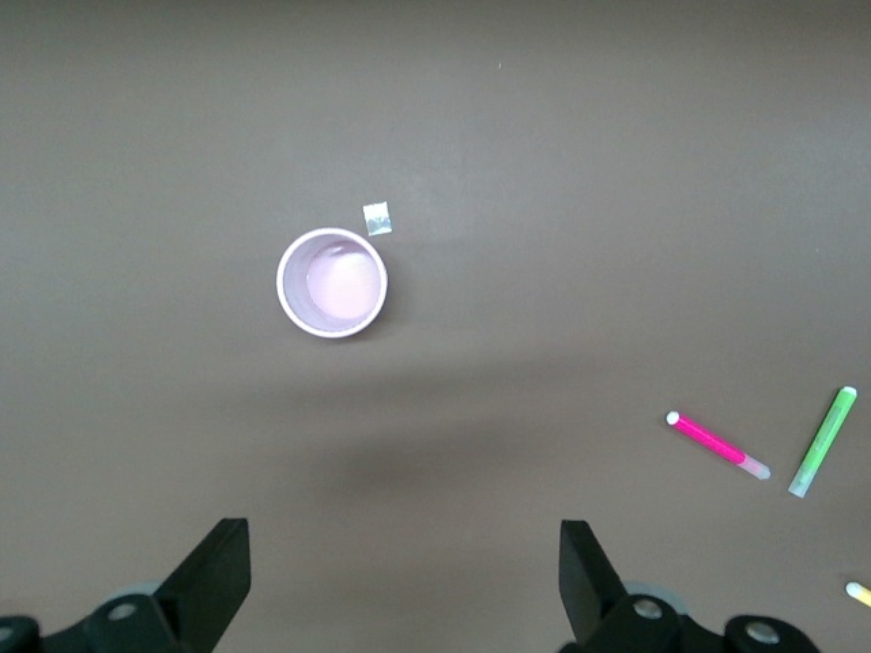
> The pale pink cup at (x=331, y=285) — how much sideways and how much up or down to line up? [centimetres]
left: 9.8, up: 7.7
> how do i move the hand so it points straight at the small tape scrap at (x=377, y=218), left/right and up/down
[centimetres]
left: 5.3, up: 14.4
> If the hand keeps moving straight where it points, how far until the fingertips are level with the small tape scrap at (x=377, y=218)? [centimetres]
37.8
